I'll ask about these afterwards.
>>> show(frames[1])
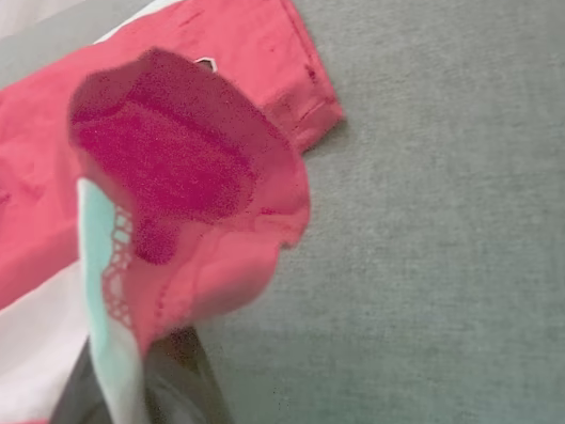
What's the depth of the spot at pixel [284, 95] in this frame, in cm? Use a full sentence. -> In this image, the depth of the spot at pixel [284, 95] is roughly 22.5 centimetres.
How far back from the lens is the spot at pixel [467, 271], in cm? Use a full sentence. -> The distance between the lens and the spot at pixel [467, 271] is 18.5 centimetres.
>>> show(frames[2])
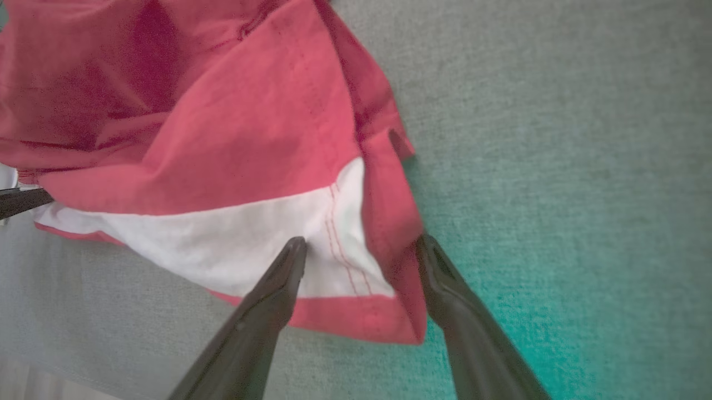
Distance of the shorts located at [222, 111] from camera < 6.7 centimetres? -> nope
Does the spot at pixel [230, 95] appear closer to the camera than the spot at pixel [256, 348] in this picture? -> nope
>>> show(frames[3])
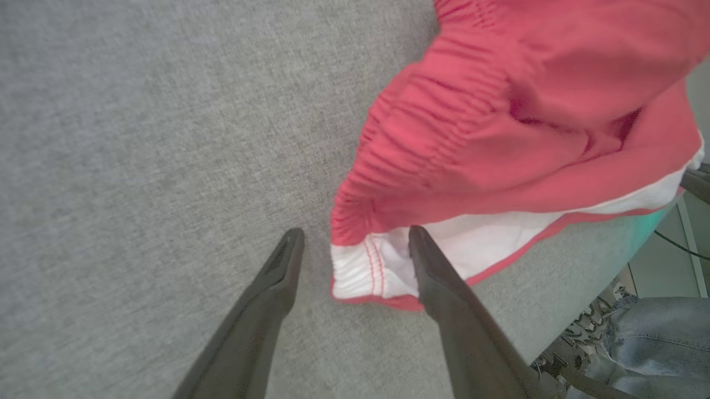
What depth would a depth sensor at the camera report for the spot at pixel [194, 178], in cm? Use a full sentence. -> The distance between the lens and the spot at pixel [194, 178] is 8.9 centimetres.
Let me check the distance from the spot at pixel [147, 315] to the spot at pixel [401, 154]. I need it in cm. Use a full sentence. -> Measured point to point, the spot at pixel [147, 315] and the spot at pixel [401, 154] are 9.4 centimetres apart.
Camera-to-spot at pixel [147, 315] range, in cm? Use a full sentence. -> In this image, the depth of the spot at pixel [147, 315] is roughly 8.4 centimetres.
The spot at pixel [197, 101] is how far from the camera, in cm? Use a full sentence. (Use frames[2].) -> Seen from the camera, the spot at pixel [197, 101] lies at a depth of 10.6 centimetres.
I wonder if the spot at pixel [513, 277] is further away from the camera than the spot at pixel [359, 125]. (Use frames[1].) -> nope
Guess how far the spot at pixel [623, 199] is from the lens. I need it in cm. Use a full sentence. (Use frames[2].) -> In camera coordinates, the spot at pixel [623, 199] has a depth of 7.9 centimetres.
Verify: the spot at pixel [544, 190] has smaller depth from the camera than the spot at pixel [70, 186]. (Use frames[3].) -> nope
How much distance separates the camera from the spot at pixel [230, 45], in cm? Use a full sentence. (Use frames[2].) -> The spot at pixel [230, 45] lies at roughly 11.7 centimetres from the camera.
